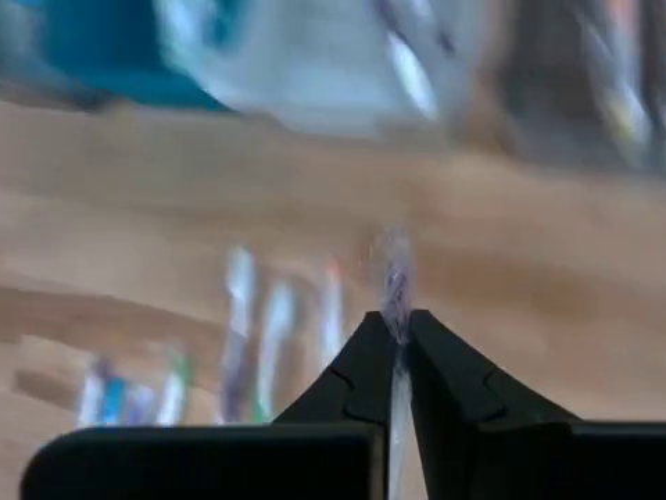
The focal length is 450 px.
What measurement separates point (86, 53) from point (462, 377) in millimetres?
347

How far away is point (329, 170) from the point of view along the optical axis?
29.5 centimetres

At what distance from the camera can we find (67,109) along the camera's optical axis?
1.236 feet

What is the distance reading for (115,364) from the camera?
32.9 cm

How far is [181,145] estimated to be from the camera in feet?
1.107

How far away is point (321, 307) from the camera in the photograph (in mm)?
282

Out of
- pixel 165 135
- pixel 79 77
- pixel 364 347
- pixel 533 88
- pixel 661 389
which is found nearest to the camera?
pixel 364 347

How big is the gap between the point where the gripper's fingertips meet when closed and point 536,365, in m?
0.165

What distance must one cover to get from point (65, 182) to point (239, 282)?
18.3 cm

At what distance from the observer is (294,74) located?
30.9cm

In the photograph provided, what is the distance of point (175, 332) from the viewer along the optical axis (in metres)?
0.316

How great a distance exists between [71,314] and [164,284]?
3.37 inches

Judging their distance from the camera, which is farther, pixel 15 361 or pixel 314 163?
pixel 15 361

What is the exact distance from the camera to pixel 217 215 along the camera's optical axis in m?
0.318

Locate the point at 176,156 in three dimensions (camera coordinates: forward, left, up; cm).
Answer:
(33.7, 11.4, 6.9)

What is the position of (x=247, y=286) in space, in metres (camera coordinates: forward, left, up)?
(0.299, 0.056, -0.024)

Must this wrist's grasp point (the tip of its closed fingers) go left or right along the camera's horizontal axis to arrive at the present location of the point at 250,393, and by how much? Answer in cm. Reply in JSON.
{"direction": "left", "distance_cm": 6.9}

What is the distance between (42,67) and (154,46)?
84 mm

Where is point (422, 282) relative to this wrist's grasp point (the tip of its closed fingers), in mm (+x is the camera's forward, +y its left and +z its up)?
(156, -36, -1)

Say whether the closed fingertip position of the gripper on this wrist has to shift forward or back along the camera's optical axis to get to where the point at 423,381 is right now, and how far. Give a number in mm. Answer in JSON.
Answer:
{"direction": "back", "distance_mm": 30}

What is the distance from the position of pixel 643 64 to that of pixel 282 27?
0.708ft

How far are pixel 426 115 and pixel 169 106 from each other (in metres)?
0.189

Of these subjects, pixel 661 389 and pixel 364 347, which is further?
pixel 661 389

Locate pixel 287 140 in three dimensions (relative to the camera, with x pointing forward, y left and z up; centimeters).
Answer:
(30.8, 3.0, 7.4)

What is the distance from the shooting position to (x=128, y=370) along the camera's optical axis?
0.325 m

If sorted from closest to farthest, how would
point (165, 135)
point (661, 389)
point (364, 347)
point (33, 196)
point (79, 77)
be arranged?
point (364, 347) → point (661, 389) → point (79, 77) → point (165, 135) → point (33, 196)
